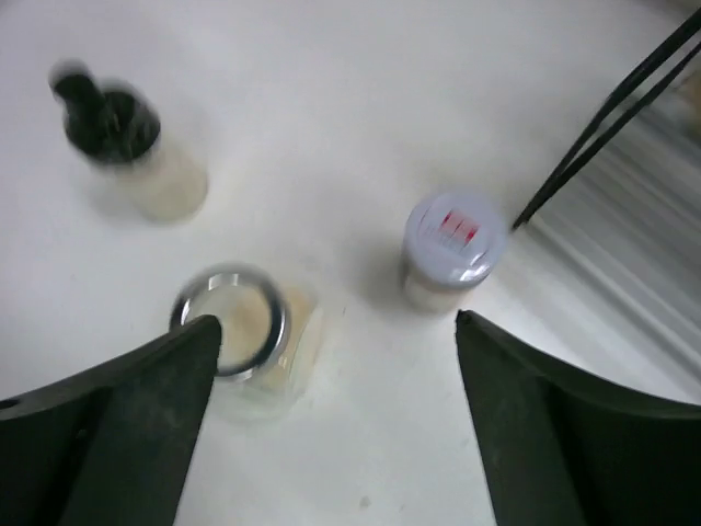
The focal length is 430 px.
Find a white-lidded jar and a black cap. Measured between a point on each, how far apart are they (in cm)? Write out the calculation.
White-lidded jar: pixel (456, 230), depth ≈ 26.3 cm
Black cap: pixel (113, 126), depth ≈ 28.3 cm
Difference across the image ≈ 23.2 cm
Depth difference = 28.3 - 26.3 = 2.0 cm
Total distance = √(difference across the image² + depth difference²) = √(23.2² + 2.0²) = 23.3 cm
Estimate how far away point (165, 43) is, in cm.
45.0
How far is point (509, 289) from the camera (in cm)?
34.6
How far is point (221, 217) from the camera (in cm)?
38.1
